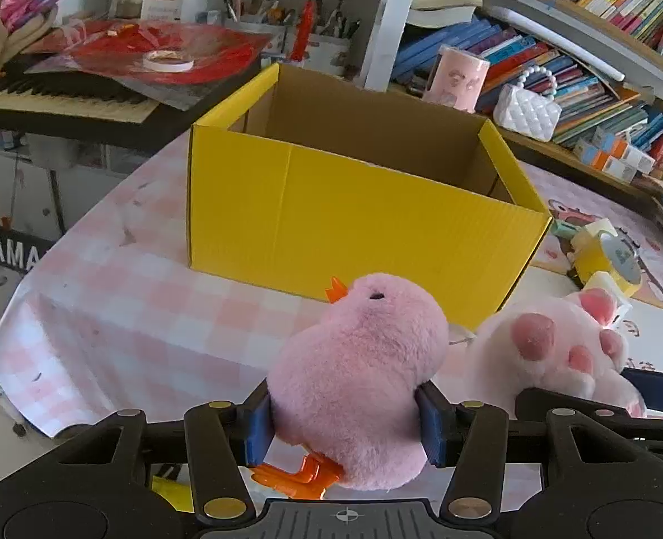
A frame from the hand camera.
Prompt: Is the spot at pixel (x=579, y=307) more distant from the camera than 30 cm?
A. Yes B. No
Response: B

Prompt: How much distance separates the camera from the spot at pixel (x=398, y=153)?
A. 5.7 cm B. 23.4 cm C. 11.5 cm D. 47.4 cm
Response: D

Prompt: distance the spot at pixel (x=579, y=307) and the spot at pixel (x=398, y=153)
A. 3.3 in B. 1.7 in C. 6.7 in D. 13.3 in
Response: D

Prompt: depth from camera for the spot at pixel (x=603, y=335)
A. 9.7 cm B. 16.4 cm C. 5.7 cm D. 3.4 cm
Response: B

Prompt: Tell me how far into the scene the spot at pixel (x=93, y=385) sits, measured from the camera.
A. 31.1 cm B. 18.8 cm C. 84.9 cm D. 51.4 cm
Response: A

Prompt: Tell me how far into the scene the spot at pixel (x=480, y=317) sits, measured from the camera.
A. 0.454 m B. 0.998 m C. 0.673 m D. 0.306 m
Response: D

